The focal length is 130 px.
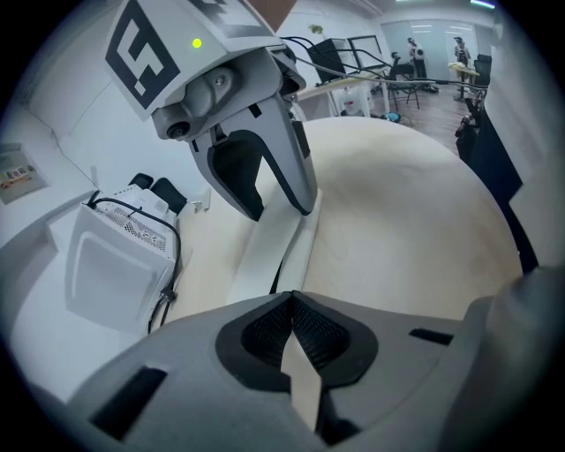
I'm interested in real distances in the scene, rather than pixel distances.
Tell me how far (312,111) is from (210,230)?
7.235 feet

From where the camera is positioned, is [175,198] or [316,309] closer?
[316,309]

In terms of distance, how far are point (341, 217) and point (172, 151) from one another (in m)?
1.503

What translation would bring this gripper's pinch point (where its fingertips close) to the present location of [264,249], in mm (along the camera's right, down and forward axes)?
(-32, -28, 34)

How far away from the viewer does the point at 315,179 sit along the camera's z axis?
11.0 cm

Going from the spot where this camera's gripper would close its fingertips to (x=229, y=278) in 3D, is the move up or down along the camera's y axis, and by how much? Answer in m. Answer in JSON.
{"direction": "down", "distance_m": 0.021}

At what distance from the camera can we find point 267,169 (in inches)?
11.98

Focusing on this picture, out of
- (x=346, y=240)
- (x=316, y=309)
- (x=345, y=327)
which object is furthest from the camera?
(x=346, y=240)

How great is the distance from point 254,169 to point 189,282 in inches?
9.72

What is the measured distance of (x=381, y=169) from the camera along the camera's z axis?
145 millimetres

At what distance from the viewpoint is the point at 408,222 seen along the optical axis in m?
0.100

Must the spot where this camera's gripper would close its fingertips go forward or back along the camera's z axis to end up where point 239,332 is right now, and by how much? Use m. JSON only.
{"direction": "back", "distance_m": 0.062}

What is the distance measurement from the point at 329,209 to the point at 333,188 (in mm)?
36

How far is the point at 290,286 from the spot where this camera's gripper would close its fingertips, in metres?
0.019

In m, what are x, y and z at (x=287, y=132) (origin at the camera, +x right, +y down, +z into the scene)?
(0.000, -0.056, 0.071)

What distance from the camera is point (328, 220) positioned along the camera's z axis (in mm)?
147

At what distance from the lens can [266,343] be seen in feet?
0.205

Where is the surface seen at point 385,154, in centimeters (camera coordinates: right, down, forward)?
(14.4, -10.4, 15.6)

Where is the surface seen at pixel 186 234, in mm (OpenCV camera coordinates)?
(-308, 26, 357)

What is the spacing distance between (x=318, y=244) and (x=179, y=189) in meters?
1.482

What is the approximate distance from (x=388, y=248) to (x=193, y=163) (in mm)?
1529

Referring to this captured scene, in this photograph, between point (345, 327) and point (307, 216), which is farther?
point (307, 216)

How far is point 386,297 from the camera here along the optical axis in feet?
0.267

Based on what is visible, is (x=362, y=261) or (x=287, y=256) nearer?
(x=362, y=261)

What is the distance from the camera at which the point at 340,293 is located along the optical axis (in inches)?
3.98

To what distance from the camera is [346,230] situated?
12.9cm

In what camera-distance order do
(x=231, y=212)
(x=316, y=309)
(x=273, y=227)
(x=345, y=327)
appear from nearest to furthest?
(x=345, y=327) < (x=316, y=309) < (x=273, y=227) < (x=231, y=212)
